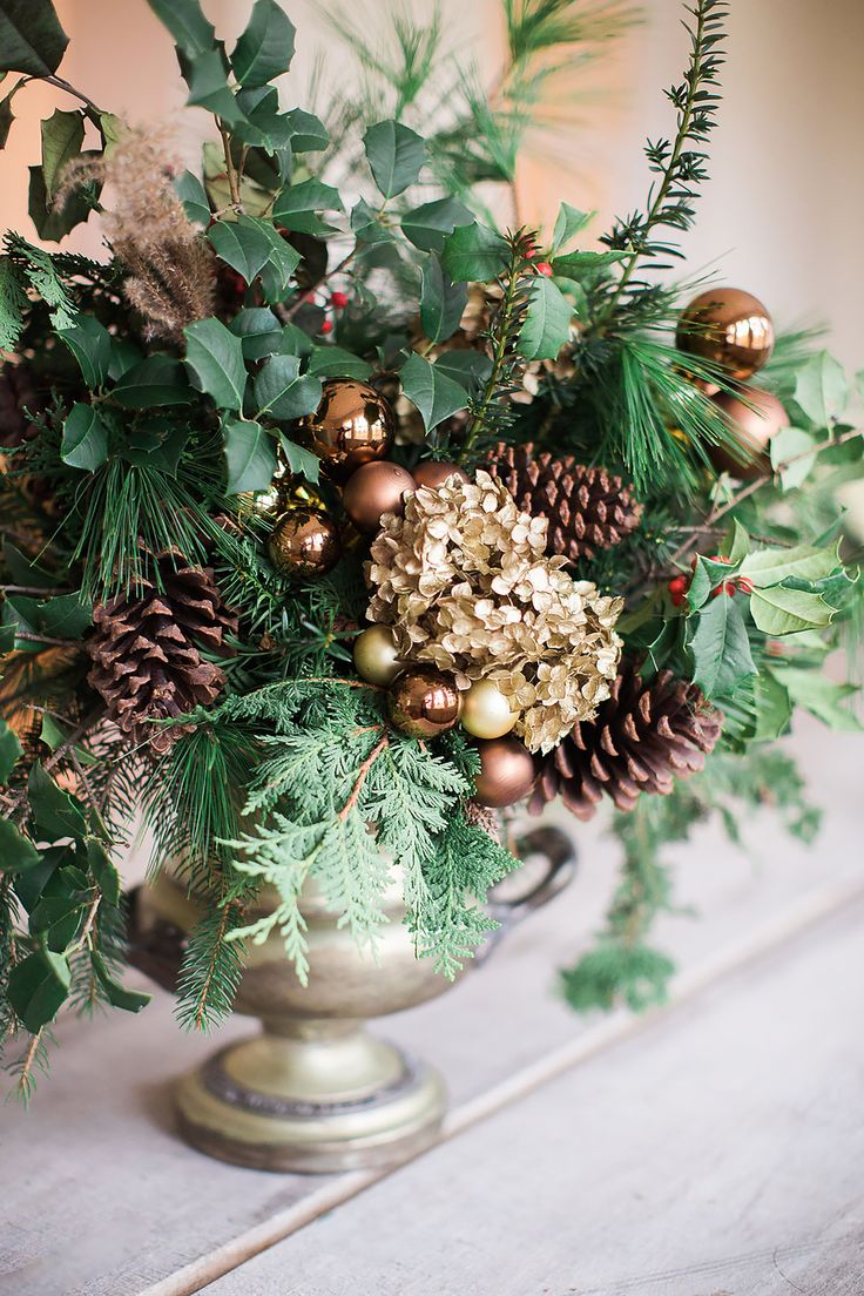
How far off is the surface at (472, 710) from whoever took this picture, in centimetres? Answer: 82.1 centimetres.
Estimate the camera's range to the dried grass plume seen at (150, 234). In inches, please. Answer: 31.1 inches.
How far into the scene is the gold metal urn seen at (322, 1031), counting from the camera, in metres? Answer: 1.018 metres.
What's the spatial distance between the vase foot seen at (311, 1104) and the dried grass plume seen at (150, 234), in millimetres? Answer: 526 millimetres.
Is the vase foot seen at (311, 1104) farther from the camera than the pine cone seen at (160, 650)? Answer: Yes.
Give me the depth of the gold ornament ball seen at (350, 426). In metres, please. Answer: 0.847 metres.
